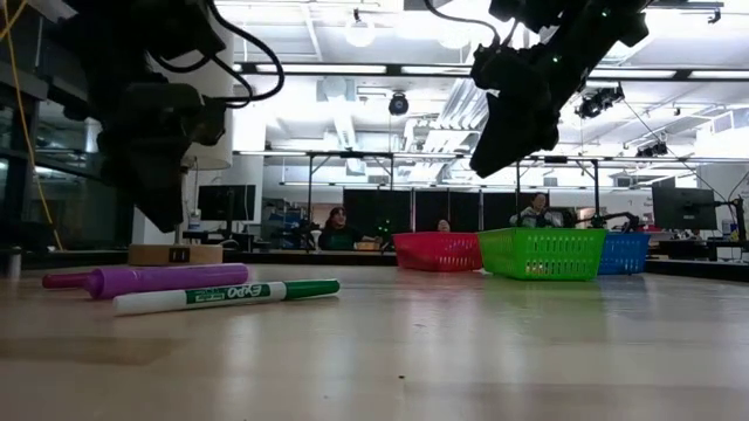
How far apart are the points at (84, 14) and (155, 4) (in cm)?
6.6
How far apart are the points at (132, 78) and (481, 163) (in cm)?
34.6
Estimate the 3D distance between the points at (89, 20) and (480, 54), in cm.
37.4
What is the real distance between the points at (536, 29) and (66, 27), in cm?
47.0
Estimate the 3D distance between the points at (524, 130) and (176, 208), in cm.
33.9
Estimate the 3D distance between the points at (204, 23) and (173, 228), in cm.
19.2
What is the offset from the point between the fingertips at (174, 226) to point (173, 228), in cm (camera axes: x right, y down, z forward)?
-0.7, 0.3, 1.1
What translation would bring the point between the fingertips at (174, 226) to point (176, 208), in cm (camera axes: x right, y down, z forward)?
0.9, -1.6, -1.4
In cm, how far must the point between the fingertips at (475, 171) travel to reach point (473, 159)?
2.5
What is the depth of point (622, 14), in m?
0.373
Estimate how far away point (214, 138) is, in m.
0.418
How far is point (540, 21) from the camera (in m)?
0.411
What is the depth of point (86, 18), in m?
0.339
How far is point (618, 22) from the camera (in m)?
0.376
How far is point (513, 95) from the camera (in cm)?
37.4
